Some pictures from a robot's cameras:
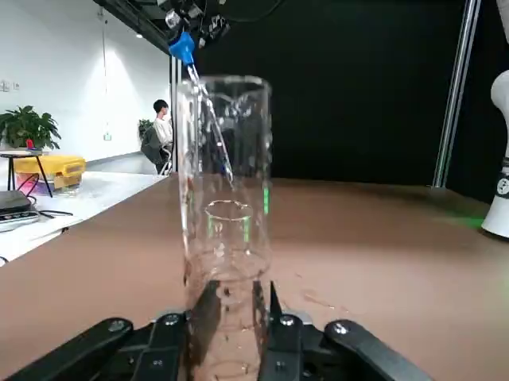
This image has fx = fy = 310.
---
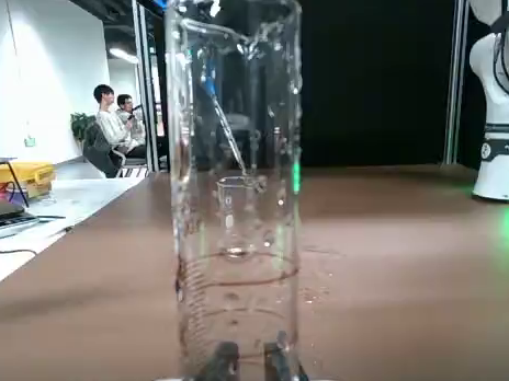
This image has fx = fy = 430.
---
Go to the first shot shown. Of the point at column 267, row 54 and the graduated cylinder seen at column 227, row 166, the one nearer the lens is the graduated cylinder seen at column 227, row 166.
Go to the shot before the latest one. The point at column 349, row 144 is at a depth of 1.34 meters.
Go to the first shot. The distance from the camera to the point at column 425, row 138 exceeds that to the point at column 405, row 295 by 0.89 meters.
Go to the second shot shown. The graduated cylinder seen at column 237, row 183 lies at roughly 0.11 meters from the camera.
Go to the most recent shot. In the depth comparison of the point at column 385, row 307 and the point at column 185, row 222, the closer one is the point at column 185, row 222.
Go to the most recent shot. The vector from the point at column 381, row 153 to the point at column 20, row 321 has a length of 1.44 meters.
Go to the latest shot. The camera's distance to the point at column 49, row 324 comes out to 0.49 meters.
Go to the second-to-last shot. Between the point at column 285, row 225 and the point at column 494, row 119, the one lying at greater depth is the point at column 494, row 119.
